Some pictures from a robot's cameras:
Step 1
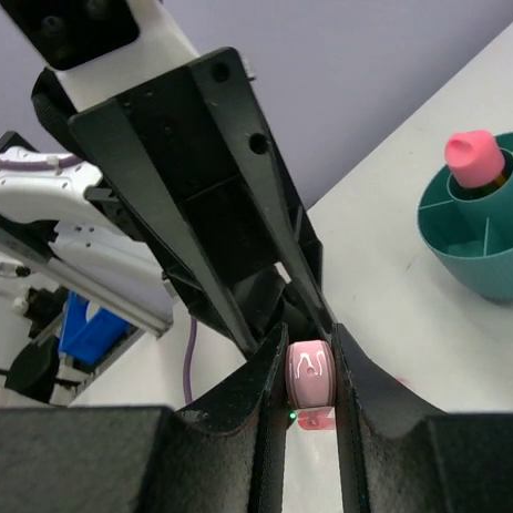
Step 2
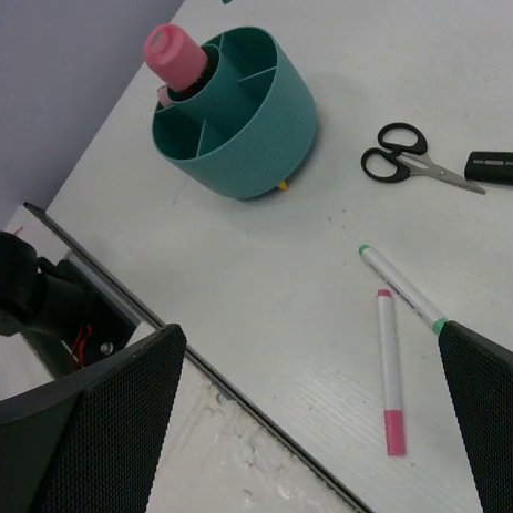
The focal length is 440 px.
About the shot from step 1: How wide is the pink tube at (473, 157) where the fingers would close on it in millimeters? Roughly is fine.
approximately 41mm

